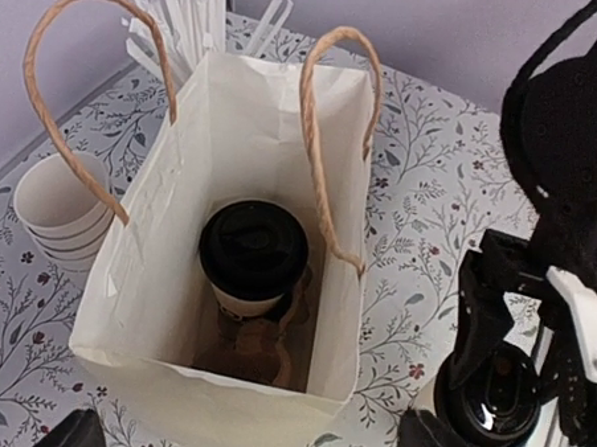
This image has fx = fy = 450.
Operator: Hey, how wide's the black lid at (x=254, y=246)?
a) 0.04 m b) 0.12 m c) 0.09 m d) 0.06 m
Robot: c
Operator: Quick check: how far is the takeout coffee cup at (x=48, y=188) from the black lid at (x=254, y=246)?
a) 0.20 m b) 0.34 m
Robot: a
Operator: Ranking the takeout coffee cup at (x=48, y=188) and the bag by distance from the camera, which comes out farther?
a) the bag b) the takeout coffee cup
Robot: b
